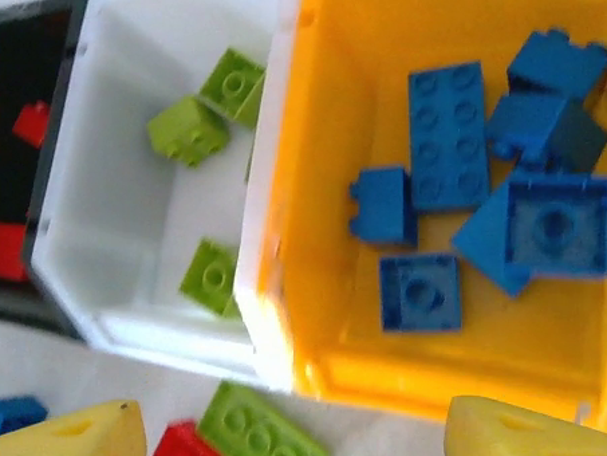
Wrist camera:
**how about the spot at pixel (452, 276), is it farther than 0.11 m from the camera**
yes

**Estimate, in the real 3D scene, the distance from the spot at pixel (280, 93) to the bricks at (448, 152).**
0.077 m

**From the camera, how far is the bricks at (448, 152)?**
0.226 m

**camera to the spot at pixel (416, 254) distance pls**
0.219 m

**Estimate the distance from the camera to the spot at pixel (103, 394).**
0.307 m

